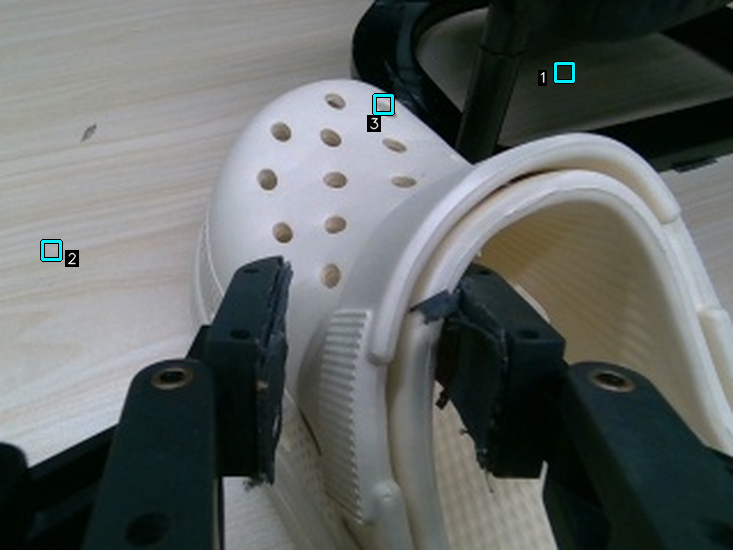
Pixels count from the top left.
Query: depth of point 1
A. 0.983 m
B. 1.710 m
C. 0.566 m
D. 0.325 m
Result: D
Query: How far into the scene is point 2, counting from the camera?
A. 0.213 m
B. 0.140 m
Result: A
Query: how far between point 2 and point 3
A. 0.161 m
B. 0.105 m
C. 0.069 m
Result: A
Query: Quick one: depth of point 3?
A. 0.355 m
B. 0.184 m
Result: B
